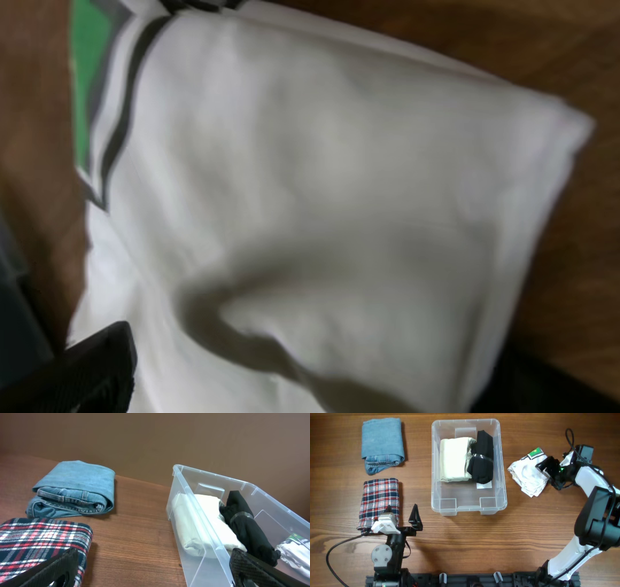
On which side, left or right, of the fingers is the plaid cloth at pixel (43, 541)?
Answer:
left
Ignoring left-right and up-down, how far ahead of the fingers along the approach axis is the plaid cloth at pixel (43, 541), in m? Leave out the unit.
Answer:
0.10
